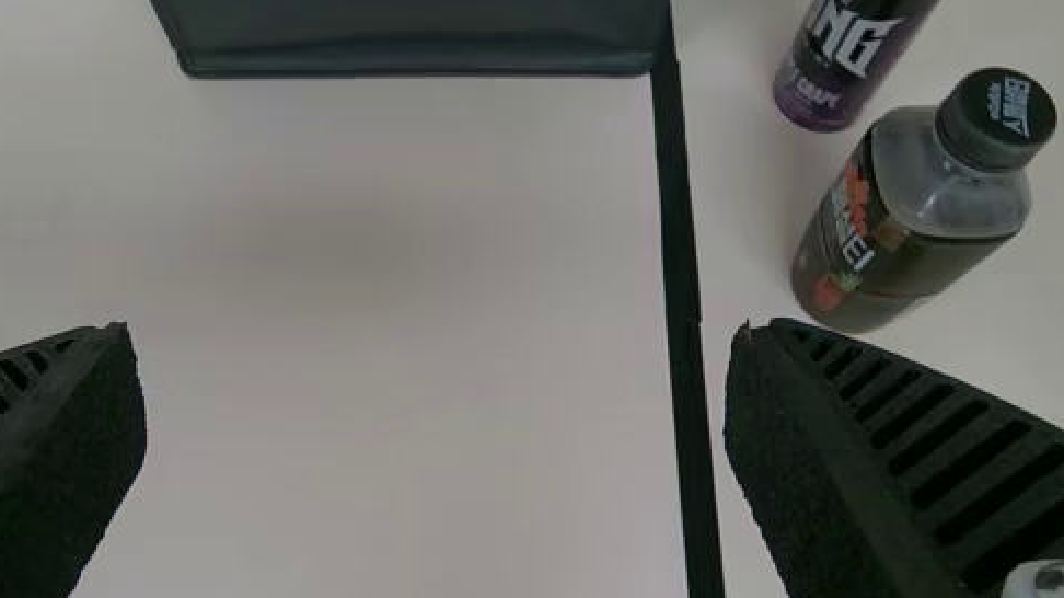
In real life, the bigger of the cap @ 999,117 and the bottle is the bottle.
Relative to the cap @ 999,117, the bottle @ 929,193 is, in the camera's directions, 1.4 centimeters left, 2.7 centimeters down and 2.7 centimeters forward.
